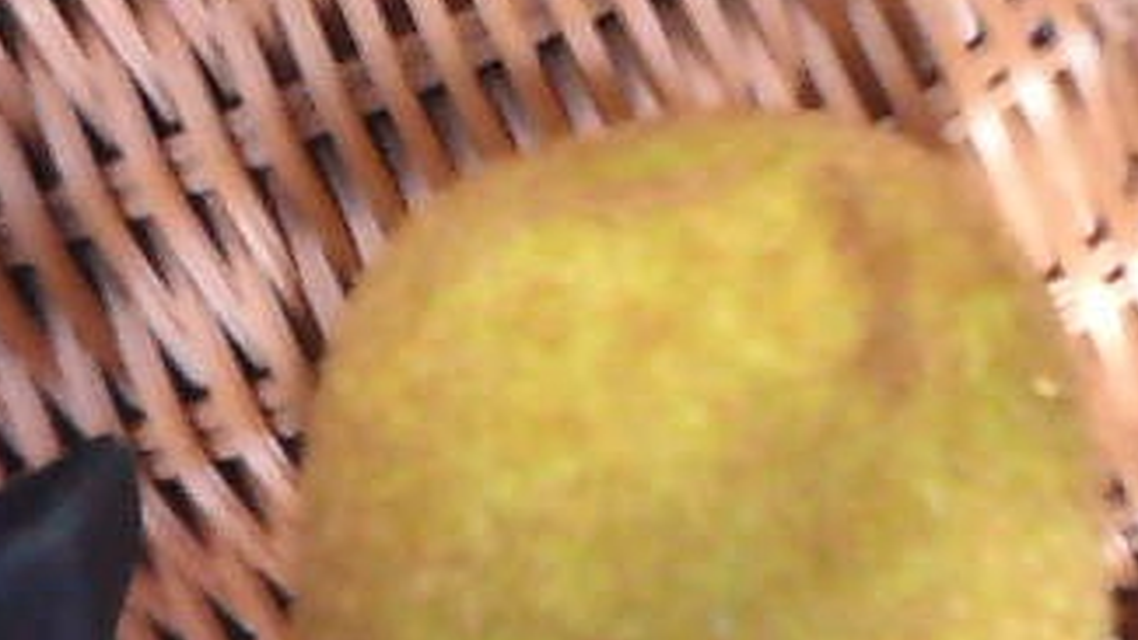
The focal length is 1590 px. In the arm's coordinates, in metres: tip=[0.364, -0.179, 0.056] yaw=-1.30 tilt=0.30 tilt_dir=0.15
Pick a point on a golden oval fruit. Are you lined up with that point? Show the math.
Golden oval fruit: at (702, 550)
Where the gripper would land: (746, 470)
Offset right in the picture ~ -0.004 m
Offset up in the picture ~ 0.003 m
Picture right, in the arm's axes = (cos(yaw), sin(yaw)) = (cos(-1.30), sin(-1.30)) = (0.267, -0.964)
Picture up, in the arm's axes = (-sin(yaw), cos(yaw)) = (0.964, 0.267)
Move = offset right * picture right + offset up * picture up = -0.004 * (0.267, -0.964) + 0.003 * (0.964, 0.267) = (0.002, 0.005) m
New position = tip + move = (0.364, -0.179) + (0.002, 0.005) = (0.366, -0.174) m
Distance to move = sqrt(0.002**2 + 0.005**2) = 0.005 m
Lined up (within 0.02 m)? 0.005 < 0.02, so yes
